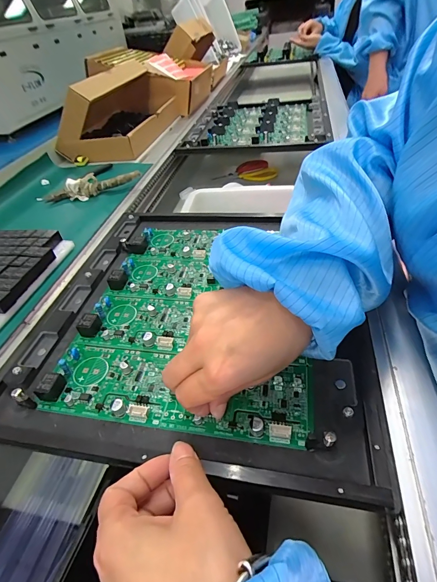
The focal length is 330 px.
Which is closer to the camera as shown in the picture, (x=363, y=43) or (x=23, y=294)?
(x=23, y=294)

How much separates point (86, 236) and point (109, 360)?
22.0 centimetres

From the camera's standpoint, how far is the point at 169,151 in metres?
0.665

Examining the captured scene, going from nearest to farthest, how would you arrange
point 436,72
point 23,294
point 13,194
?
point 436,72, point 23,294, point 13,194

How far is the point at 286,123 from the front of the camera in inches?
28.42

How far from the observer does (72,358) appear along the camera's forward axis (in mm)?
308

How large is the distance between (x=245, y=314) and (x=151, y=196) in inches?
17.11

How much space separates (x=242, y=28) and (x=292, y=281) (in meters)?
1.645

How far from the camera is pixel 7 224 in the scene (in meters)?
0.494

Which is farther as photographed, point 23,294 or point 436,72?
point 23,294

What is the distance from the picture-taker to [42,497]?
1.040 ft

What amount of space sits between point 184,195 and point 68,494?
600 millimetres

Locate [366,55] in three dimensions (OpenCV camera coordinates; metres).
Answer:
(0.398, -0.634, 0.881)

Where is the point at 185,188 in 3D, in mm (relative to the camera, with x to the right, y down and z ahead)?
(-77, -236, 755)

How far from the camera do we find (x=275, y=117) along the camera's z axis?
747 millimetres

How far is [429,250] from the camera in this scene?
0.722ft

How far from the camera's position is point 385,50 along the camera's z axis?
836 millimetres

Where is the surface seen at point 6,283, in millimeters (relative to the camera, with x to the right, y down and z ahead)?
(-226, -8, 348)

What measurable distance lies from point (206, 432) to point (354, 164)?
242 mm

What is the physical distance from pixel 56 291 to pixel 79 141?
38.6 cm

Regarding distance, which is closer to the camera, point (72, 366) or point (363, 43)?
point (72, 366)

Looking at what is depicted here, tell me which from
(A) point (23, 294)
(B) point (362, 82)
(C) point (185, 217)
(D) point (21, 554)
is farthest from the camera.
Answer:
(B) point (362, 82)

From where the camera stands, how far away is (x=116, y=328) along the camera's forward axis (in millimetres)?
335
